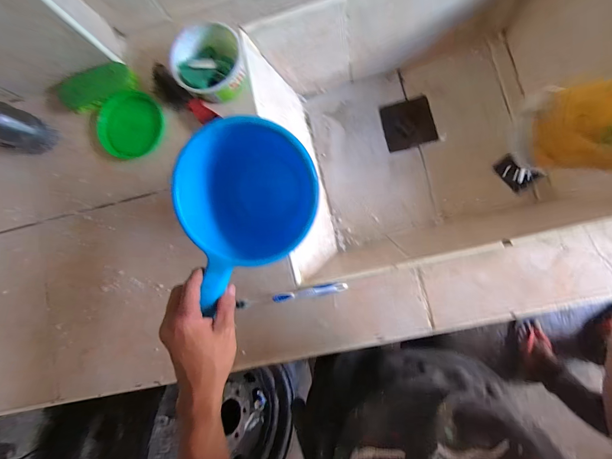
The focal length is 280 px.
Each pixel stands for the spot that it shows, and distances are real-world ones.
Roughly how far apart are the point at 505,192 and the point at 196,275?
59.7cm

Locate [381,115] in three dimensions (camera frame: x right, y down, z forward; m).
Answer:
(0.167, -0.250, 0.622)

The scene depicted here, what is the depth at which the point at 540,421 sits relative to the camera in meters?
1.070

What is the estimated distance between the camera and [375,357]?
0.509 meters

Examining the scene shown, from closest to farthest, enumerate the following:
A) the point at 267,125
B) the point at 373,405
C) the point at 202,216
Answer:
the point at 267,125 → the point at 202,216 → the point at 373,405

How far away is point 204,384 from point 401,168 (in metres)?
0.520

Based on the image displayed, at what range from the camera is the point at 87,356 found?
1.633ft

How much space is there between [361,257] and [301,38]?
43.7cm

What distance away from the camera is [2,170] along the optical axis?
0.694 metres

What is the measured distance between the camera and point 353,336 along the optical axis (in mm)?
415

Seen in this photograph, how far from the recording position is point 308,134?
0.637 m

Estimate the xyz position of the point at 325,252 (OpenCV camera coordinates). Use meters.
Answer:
(0.039, 0.044, 0.549)

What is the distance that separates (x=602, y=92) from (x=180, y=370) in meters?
0.403

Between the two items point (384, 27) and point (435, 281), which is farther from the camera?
point (384, 27)

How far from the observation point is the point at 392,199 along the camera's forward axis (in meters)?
0.596

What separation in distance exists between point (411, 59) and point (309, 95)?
0.761ft

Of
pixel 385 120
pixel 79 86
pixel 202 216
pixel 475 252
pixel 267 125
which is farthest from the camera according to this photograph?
pixel 385 120

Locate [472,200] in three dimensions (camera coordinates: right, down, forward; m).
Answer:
(0.343, -0.059, 0.577)

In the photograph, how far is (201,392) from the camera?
272 millimetres

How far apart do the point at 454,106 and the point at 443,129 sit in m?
0.058

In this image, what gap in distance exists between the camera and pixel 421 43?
58.1 cm

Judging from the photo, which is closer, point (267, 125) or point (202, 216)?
point (267, 125)

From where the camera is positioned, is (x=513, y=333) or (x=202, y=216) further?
(x=513, y=333)
